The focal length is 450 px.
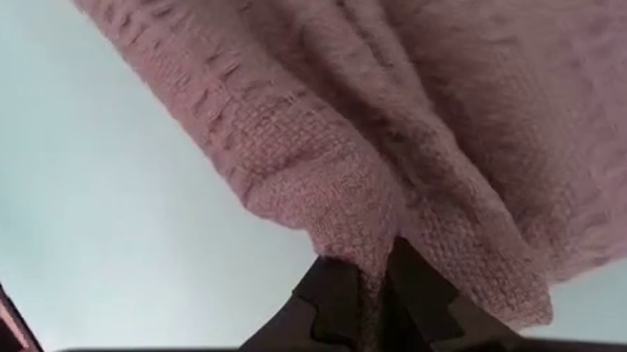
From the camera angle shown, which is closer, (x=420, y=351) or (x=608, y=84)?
(x=420, y=351)

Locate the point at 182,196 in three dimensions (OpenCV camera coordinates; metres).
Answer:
(-0.059, 0.009, 0.201)

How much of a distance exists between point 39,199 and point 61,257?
0.036 m

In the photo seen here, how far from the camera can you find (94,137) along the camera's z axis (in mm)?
213

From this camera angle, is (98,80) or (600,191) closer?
(600,191)

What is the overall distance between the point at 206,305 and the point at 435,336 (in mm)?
176

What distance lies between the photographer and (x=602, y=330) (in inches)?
5.60

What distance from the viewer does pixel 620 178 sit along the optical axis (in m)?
0.119

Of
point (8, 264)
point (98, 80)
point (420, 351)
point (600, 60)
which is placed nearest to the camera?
point (420, 351)

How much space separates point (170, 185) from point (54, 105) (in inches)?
2.94

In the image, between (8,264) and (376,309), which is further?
(8,264)

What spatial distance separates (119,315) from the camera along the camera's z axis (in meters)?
0.250

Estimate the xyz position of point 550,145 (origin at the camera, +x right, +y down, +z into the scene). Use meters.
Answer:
(0.064, -0.008, 0.121)

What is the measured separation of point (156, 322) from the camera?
0.238m

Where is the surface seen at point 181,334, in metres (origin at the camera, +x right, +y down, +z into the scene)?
(-0.070, 0.084, 0.233)

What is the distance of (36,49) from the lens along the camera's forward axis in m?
0.210

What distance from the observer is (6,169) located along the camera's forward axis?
248mm

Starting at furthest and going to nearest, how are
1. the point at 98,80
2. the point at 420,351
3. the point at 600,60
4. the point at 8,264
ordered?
the point at 8,264 → the point at 98,80 → the point at 600,60 → the point at 420,351

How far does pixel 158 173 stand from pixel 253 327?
3.34 inches

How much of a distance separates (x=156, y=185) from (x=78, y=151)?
50 millimetres

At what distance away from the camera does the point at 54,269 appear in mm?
260

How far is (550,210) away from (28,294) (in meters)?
0.299

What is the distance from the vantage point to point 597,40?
11.3 centimetres
